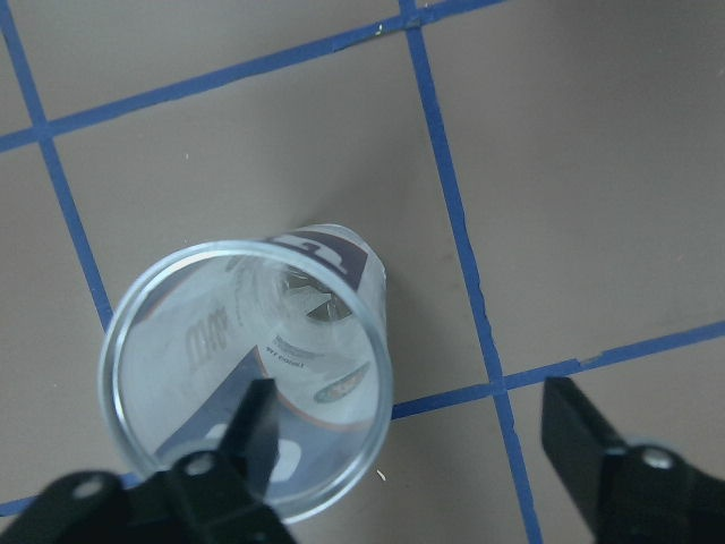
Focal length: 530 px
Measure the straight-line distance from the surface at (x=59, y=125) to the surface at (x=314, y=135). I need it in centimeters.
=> 16.7 centimeters.
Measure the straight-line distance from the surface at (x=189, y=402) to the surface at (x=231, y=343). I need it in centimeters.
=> 5.6 centimeters.
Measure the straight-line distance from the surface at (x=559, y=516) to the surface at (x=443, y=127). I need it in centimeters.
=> 27.0 centimeters.
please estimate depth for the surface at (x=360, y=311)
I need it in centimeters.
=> 16.5 centimeters.
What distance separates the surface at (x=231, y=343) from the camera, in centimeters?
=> 24.6 centimeters.
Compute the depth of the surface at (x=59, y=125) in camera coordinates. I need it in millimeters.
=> 342 millimeters.
